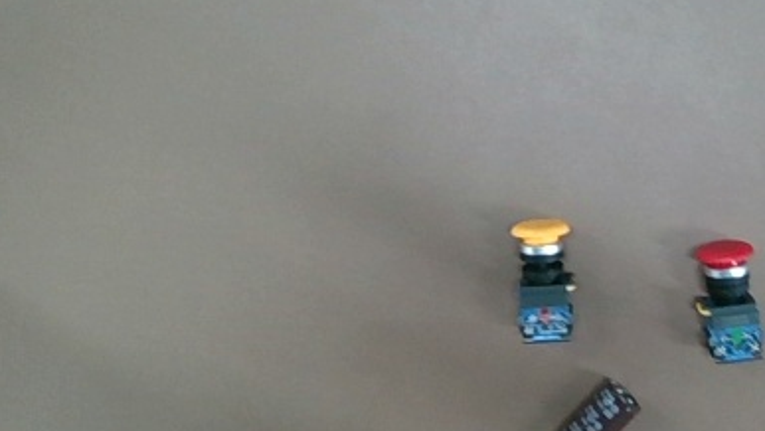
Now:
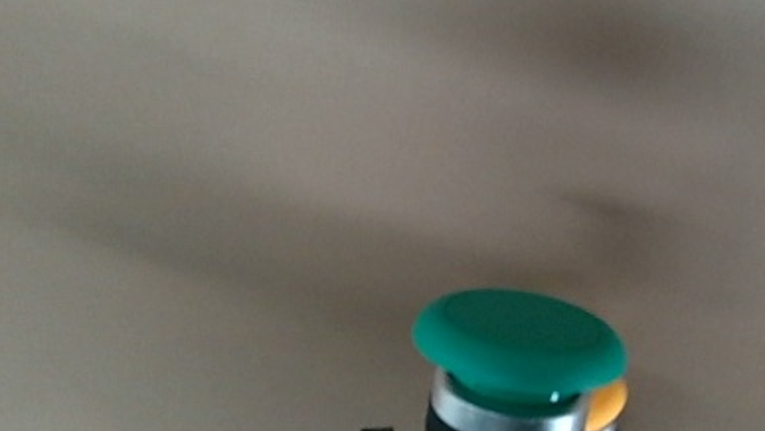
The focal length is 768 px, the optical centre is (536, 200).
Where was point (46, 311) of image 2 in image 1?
[244, 174]
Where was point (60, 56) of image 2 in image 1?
[298, 31]
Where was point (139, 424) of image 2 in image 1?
[280, 251]
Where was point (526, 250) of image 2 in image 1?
[524, 154]
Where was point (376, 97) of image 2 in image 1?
[459, 67]
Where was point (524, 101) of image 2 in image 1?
[532, 75]
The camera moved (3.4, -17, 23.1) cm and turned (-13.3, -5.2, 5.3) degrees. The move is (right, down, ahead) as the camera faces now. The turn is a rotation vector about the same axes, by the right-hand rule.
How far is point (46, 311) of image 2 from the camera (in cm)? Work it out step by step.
In image 1: (244, 174)
Lens distortion: small
With the camera's turn undone = (244, 174) rotated by (13.3, 5.2, -5.3) degrees = (304, 19)
Parallax in y = 19 - 311 = -292 px
Pixels from centre = 19 - 200 = -181 px
Depth = (focal length · move down - pixels from centre · move ahead) / parallax = (768 · (-17) - (-181) · 23.1) / (-292) = (-13056 - (-4181.1)) / (-292) = -8874.9 / (-292) = 30.4 cm
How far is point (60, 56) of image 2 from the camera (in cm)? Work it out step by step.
In image 1: (298, 31)
Lens distortion: small
With the camera's turn undone = (298, 31) rotated by (13.3, 5.2, -5.3) degrees = (333, -141)
Parallax in x = 333 - 60 = 273 px
Pixels from centre = 333 - 536 = -203 px
Depth = (focal length · move right - pixels from centre · move ahead) / parallax = (768 · 3.4 - (-203) · 23.1) / 273 = (2611.2 - (-4689.3)) / 273 = 7300.5 / 273 = 26.7 cm
